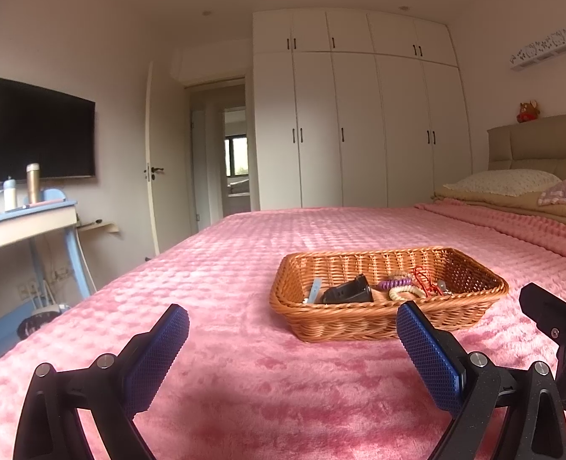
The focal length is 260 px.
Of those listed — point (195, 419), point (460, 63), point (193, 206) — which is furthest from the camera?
point (193, 206)

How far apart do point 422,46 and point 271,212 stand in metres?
2.306

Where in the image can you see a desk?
(9,228)

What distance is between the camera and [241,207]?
4669 mm

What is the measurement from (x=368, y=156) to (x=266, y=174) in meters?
0.906

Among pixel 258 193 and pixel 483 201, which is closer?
pixel 483 201

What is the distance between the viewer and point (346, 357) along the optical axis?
242 millimetres

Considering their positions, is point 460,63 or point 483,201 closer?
point 483,201

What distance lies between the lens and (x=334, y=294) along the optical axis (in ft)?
1.030

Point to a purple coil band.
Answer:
(394, 282)

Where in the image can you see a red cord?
[424, 280]

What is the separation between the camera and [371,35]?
1882 mm

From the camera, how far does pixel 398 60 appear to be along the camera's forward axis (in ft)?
6.268

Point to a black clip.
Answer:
(348,291)

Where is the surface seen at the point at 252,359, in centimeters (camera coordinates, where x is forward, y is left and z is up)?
(24.7, 3.2, -13.5)

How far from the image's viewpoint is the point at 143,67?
1.867 meters

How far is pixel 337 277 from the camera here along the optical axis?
0.405 m

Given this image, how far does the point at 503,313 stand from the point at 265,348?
327 mm

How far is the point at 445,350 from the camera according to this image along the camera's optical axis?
0.065m

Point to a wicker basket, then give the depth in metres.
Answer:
[381,324], 0.251 metres

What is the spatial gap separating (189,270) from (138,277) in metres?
0.118

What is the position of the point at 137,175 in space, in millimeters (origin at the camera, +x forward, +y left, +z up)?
(1962, 1262, 473)
